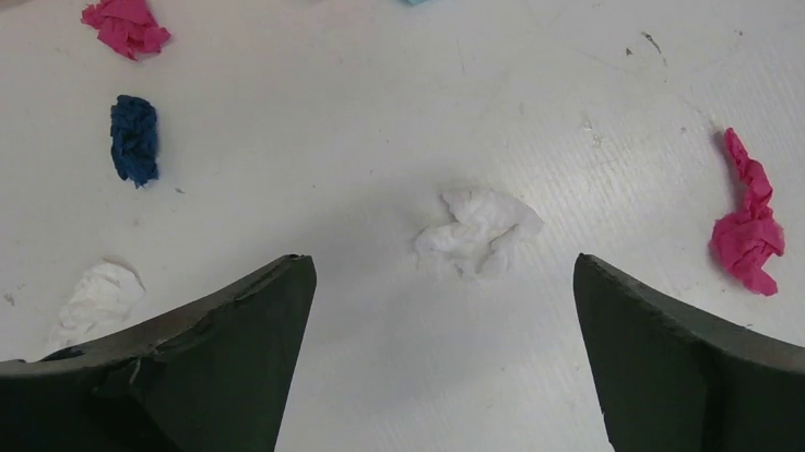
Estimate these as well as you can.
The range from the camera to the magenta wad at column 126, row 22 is twelve inches.
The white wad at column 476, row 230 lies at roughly twelve inches from the camera.
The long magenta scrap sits eleven inches from the camera.
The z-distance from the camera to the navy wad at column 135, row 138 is twelve inches.
